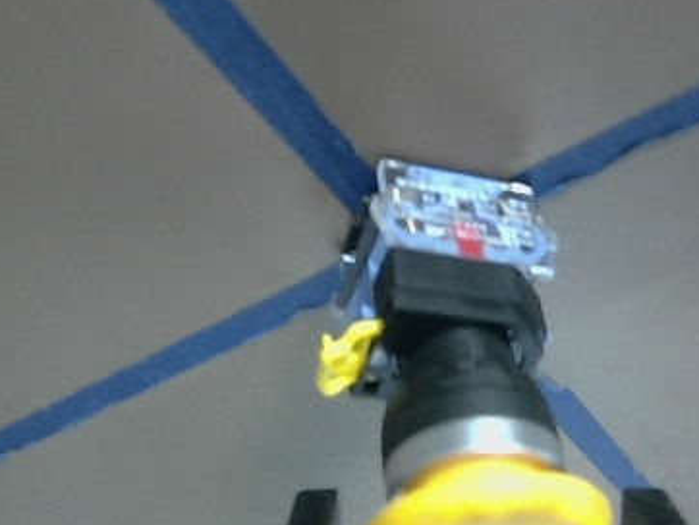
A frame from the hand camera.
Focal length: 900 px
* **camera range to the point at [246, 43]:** 18.5 centimetres.
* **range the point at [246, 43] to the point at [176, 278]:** 7.0 centimetres.
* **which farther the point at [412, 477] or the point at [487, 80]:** The point at [487, 80].
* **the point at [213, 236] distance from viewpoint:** 22.2 centimetres.
